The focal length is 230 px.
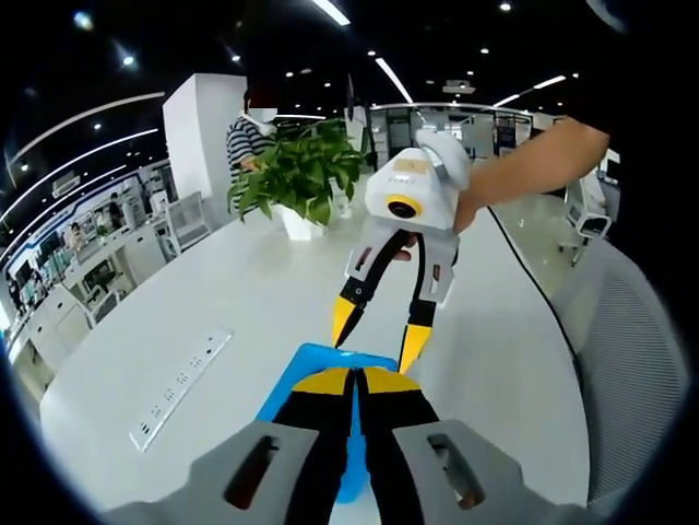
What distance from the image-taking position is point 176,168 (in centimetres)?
245.9

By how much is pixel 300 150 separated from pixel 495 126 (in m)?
6.02

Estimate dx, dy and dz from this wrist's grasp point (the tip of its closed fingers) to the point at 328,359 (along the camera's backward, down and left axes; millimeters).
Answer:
(-153, 61, 36)

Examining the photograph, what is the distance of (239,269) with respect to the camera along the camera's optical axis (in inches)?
22.76

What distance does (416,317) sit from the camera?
187mm

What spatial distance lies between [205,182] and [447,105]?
568.4cm

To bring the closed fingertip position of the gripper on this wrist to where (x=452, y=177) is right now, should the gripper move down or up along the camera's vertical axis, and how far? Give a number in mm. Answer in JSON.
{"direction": "up", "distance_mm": 123}

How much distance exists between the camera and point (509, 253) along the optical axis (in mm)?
485

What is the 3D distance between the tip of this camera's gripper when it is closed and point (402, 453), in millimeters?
73

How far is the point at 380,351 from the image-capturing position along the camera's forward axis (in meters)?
0.31

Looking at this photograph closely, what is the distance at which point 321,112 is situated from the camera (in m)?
4.59

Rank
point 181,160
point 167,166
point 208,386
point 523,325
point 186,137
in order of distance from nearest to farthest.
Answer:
1. point 208,386
2. point 523,325
3. point 186,137
4. point 181,160
5. point 167,166

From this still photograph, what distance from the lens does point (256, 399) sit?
25.0 cm

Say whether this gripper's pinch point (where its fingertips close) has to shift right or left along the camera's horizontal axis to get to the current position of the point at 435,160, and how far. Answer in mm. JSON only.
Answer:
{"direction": "right", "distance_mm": 58}

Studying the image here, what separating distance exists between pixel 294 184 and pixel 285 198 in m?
0.05

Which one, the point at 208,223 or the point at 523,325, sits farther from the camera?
the point at 208,223

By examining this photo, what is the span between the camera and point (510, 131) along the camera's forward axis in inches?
158.35

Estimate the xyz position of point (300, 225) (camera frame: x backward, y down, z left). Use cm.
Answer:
(-66.9, -11.1, 15.8)

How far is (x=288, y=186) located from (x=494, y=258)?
536 mm

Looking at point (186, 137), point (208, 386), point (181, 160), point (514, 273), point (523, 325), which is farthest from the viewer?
point (181, 160)

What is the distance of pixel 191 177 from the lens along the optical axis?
2.44 metres

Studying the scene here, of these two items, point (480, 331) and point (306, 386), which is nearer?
point (306, 386)

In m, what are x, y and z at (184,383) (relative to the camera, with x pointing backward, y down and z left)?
(-0.260, 0.195, 0.276)

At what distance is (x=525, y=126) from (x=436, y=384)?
254.29 inches

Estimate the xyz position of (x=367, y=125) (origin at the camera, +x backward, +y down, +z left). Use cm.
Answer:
(-172.2, -117.8, -11.5)

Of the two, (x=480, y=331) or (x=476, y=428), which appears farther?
(x=480, y=331)

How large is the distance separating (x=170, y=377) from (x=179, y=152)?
346.7 cm
